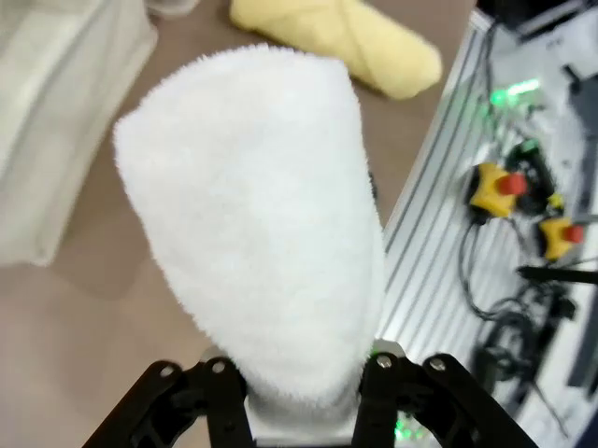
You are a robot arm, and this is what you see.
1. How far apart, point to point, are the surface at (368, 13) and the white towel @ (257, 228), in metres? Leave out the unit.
0.315
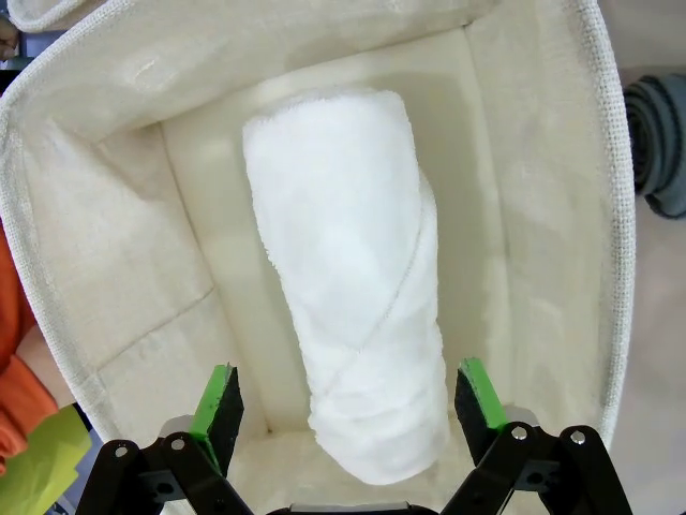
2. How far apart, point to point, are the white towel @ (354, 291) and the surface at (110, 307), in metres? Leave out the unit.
0.121
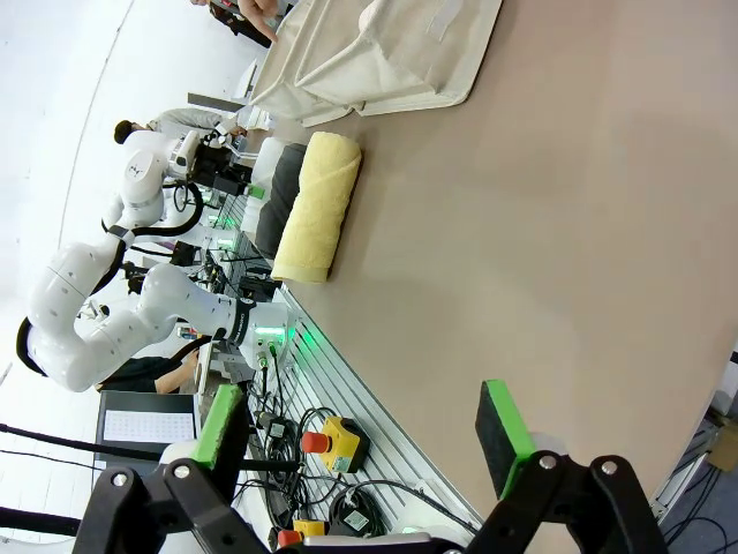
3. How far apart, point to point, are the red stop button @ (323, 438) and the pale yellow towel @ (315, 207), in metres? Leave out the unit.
0.381
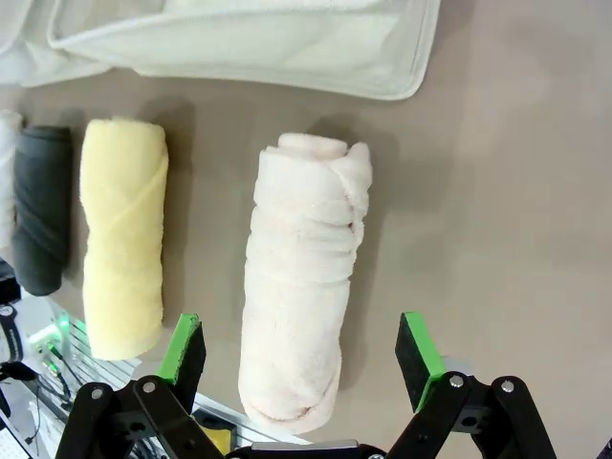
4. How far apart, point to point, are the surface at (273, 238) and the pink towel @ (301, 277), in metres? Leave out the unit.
0.029
